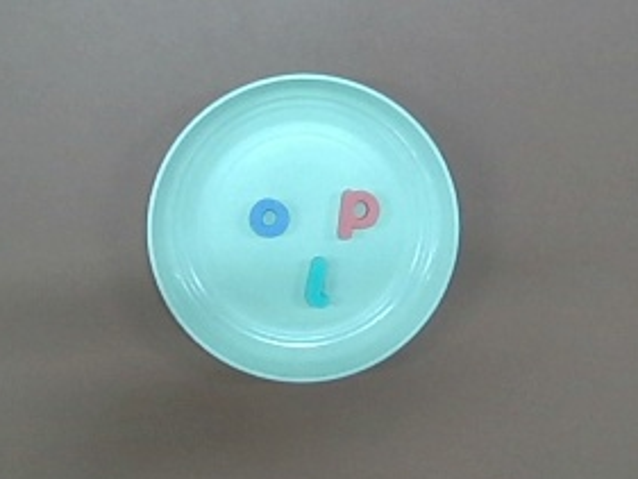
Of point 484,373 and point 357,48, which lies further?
point 484,373

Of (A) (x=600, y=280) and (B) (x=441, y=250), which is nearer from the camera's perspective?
(B) (x=441, y=250)

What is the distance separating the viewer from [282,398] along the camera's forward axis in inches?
23.70

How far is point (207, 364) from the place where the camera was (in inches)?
23.35

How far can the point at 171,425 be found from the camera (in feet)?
1.96

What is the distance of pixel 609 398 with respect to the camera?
0.62 metres

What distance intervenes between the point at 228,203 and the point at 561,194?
225mm

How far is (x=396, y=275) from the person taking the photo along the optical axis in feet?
1.92

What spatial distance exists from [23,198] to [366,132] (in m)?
0.23

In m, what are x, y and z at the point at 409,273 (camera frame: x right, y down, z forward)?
(0.059, 0.022, 0.582)

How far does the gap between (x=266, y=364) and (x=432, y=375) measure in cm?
11.8

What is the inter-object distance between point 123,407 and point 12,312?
3.81 inches

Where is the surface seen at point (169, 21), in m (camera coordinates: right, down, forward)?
(-0.096, -0.139, 0.553)

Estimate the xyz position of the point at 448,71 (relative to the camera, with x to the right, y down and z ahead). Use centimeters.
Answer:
(8.5, -11.1, 57.6)

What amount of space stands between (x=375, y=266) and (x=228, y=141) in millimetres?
127

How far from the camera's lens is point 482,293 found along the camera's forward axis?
1.978 feet

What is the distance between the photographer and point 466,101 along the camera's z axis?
1.903 feet

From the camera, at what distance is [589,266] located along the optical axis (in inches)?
23.89

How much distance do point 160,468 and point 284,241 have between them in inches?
6.96

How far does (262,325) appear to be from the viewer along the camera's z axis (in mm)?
582
